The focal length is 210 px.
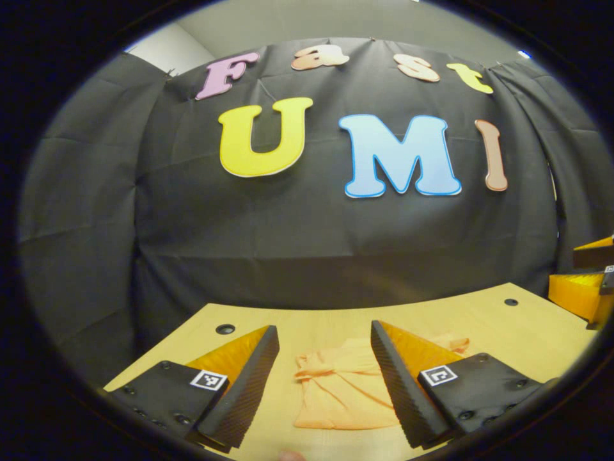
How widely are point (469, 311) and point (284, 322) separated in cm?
55.3

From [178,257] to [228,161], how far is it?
16.67 inches

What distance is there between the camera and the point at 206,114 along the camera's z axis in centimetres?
58.5

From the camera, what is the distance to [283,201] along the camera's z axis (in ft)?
1.988

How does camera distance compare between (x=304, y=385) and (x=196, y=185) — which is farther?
(x=196, y=185)

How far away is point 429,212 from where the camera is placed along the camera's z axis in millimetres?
540

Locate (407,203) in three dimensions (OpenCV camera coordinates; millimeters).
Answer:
(295, -92, 550)

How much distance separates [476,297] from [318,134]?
2.630ft

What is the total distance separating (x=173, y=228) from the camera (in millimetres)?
629

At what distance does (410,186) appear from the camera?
544mm

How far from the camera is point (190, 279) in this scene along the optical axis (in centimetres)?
65.1

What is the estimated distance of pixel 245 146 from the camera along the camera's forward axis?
58.8 cm

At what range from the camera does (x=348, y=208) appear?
582 millimetres

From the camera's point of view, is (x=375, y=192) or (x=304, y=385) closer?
(x=304, y=385)

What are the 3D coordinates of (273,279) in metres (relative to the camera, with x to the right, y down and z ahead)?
(-0.108, 0.175, 0.625)

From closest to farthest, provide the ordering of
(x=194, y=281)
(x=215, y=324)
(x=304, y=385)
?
(x=304, y=385)
(x=215, y=324)
(x=194, y=281)

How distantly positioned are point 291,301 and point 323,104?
2.432 ft

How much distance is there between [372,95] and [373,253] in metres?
0.597

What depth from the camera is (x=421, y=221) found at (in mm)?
545

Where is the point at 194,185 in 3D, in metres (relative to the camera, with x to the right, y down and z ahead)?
(-0.392, -0.177, 0.615)

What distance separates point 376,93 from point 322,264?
0.674m

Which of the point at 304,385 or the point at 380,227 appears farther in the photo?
the point at 380,227

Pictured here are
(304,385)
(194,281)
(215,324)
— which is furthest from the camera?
(194,281)
